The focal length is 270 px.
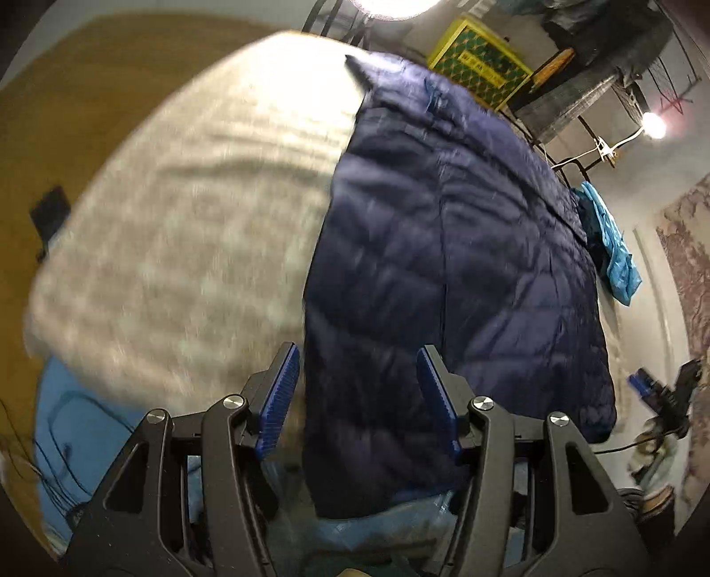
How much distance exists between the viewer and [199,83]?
0.775 ft

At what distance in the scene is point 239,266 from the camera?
0.18 meters

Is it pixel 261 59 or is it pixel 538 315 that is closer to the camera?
pixel 538 315

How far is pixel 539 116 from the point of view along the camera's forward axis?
700mm

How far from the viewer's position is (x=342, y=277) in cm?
18.3

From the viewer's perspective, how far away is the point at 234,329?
165 mm

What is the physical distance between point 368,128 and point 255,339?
23.9cm

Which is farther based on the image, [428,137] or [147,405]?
[428,137]

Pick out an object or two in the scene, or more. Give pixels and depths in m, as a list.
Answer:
- large navy quilted jacket [452, 266]: 0.226 m
- beige checked bed cover [186, 231]: 0.176 m

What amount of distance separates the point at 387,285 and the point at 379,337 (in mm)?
39

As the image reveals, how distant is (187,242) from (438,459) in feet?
0.78

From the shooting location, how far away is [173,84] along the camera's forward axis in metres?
0.22

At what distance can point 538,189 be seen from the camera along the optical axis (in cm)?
39.3

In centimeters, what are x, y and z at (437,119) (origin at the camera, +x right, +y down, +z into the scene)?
(11.7, -23.4, 32.9)

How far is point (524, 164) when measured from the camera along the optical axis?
405mm

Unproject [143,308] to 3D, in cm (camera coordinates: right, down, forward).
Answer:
(-14.6, 1.8, 14.5)

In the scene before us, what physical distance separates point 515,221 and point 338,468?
333 millimetres

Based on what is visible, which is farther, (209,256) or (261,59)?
(261,59)
